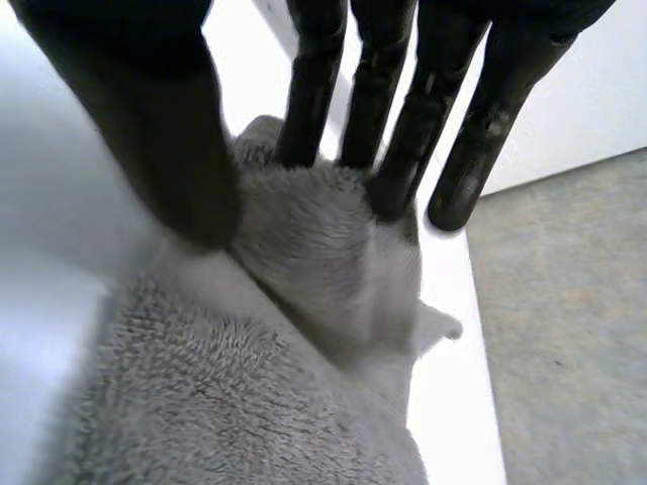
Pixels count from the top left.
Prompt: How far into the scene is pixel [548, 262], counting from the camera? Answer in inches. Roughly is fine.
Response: The estimated depth of pixel [548, 262] from the camera is 27 in.

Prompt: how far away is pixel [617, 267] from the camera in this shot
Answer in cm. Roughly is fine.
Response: Pixel [617, 267] sits 62 cm from the camera.

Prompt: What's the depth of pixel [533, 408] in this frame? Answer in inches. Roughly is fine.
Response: The estimated depth of pixel [533, 408] from the camera is 22 in.

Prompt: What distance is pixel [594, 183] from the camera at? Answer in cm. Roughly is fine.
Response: Along the camera's viewing axis, pixel [594, 183] is 72 cm out.

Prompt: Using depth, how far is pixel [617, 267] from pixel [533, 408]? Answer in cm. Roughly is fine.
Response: The direct distance between pixel [617, 267] and pixel [533, 408] works out to 26 cm.

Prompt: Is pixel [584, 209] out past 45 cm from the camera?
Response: yes

